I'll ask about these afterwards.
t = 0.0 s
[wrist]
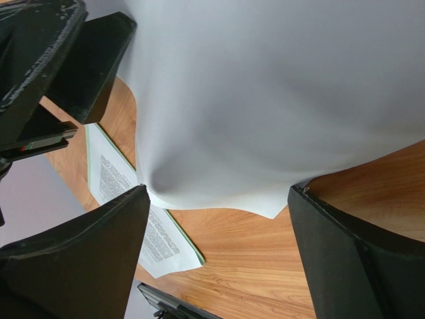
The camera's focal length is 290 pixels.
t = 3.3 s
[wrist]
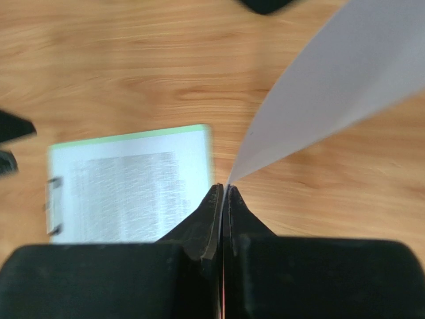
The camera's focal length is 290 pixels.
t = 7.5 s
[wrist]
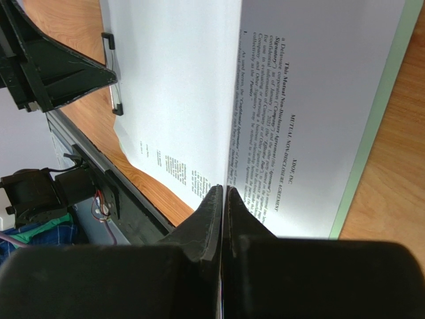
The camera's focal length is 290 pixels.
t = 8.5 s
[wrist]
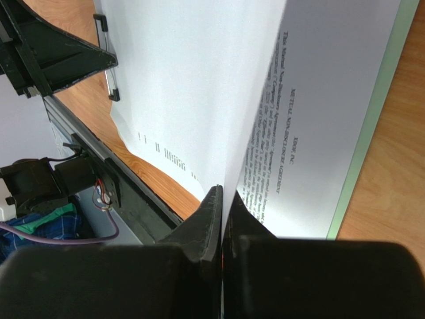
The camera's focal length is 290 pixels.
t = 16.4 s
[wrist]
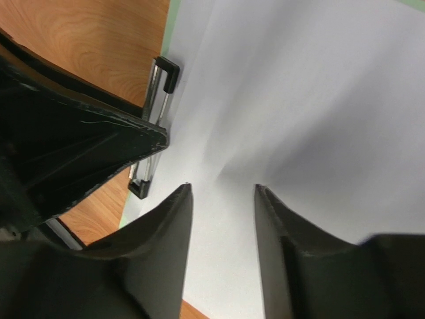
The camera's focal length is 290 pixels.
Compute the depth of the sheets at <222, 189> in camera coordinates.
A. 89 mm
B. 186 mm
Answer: B. 186 mm
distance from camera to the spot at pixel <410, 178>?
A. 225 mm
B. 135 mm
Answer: B. 135 mm
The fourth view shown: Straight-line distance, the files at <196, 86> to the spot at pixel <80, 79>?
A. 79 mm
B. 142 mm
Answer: B. 142 mm
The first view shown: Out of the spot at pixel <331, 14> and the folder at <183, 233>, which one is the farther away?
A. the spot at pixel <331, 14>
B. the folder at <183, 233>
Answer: B. the folder at <183, 233>
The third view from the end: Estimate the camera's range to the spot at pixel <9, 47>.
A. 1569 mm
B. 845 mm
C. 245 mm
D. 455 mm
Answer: C. 245 mm
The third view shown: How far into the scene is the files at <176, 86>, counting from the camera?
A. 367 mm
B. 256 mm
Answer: B. 256 mm
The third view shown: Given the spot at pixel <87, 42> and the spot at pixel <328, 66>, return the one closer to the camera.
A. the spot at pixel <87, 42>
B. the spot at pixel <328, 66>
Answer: B. the spot at pixel <328, 66>
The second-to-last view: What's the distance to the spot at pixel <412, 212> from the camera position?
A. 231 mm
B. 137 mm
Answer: B. 137 mm
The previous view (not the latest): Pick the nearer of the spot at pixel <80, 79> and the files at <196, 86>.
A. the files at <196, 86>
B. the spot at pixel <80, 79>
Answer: A. the files at <196, 86>
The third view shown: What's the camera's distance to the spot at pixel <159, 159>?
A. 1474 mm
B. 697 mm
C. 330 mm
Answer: C. 330 mm
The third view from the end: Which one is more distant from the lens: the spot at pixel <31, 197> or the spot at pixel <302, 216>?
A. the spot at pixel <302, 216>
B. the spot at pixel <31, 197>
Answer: B. the spot at pixel <31, 197>
